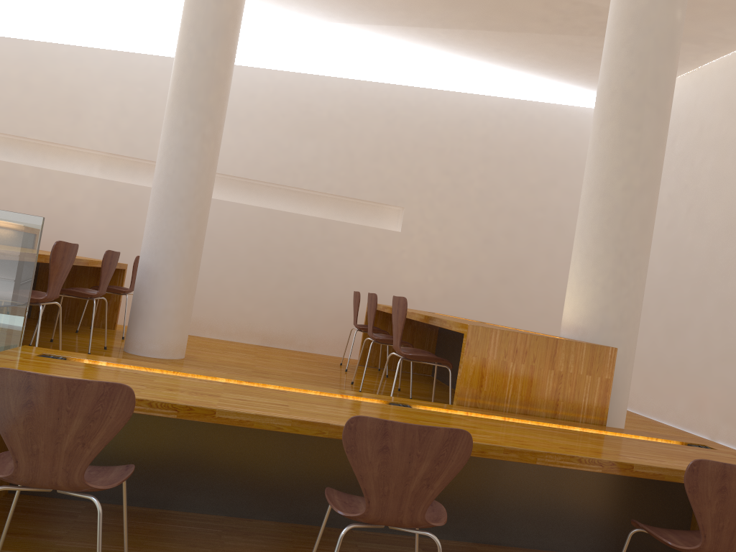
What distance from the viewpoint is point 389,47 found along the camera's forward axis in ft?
21.6

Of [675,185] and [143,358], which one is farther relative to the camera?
[675,185]

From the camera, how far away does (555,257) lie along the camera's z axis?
22.7ft

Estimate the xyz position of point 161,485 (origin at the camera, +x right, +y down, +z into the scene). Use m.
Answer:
(-0.88, 0.89, 2.71)

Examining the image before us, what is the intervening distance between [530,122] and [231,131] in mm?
3170

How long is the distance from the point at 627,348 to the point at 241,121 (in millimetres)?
4416

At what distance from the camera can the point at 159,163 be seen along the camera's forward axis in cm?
455

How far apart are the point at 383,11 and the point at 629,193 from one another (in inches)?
125

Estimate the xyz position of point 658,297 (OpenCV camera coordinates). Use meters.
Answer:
(2.65, 0.19, 5.80)

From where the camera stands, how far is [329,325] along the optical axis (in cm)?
654

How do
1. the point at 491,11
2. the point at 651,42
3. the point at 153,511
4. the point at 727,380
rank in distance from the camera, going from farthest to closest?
1. the point at 491,11
2. the point at 727,380
3. the point at 651,42
4. the point at 153,511

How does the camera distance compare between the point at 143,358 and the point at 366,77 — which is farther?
the point at 366,77

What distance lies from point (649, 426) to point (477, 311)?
7.14 feet

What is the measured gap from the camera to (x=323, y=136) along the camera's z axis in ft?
21.5

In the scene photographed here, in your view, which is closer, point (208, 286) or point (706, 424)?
point (706, 424)

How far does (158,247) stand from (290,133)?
2480 mm

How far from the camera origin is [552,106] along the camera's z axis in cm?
692

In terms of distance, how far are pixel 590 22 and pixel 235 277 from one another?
13.0ft

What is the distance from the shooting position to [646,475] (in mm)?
2266

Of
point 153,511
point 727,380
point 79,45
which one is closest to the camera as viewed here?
point 153,511

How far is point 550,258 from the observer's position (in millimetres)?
6907

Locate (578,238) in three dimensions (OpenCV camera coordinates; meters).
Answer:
(1.24, -0.22, 3.74)

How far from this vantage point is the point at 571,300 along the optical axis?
12.1 feet
